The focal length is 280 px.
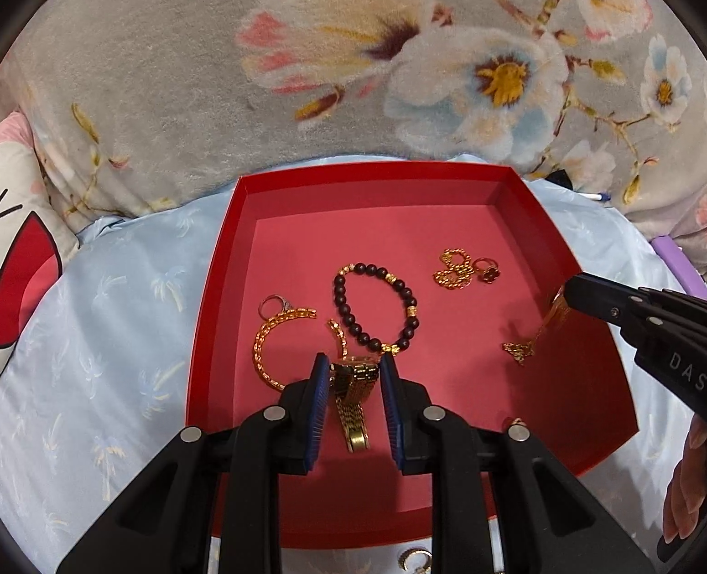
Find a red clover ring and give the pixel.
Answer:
(486, 269)

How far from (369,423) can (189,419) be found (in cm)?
9.6

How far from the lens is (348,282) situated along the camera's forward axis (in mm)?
200

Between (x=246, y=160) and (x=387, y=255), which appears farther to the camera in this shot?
(x=246, y=160)

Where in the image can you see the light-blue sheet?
(102, 333)

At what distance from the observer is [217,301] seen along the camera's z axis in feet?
0.50

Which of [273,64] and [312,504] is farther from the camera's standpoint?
[273,64]

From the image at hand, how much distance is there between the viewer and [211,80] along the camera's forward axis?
0.19 metres

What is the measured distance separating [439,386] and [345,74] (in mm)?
274

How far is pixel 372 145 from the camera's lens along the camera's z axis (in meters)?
0.29

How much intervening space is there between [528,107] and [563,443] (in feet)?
1.10

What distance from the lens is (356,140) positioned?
280 millimetres

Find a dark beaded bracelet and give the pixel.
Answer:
(376,305)

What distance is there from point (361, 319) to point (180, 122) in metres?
0.28

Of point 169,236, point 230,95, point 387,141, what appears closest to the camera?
point 230,95

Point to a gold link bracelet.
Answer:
(259, 346)

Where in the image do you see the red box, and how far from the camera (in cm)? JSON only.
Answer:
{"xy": [444, 173], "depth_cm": 21.8}

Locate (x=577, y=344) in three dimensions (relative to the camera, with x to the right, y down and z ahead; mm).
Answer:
(160, 41, 149)

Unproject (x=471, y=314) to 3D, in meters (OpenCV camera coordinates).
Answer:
(0.083, 0.019, 0.184)

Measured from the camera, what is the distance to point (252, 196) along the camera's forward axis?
0.22m

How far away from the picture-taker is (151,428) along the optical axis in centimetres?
13.4

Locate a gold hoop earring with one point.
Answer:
(416,563)

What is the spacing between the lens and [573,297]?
0.12 meters
